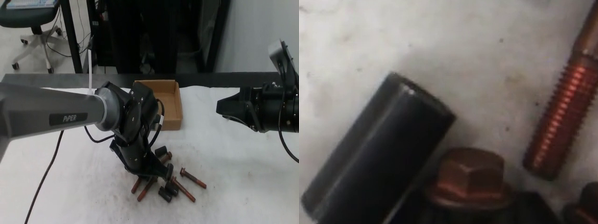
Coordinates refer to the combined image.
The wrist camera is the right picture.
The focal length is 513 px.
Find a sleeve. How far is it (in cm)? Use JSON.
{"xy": [378, 158], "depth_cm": 10.0}
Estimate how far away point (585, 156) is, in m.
0.120
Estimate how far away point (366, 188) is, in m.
0.100
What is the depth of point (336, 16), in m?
0.112
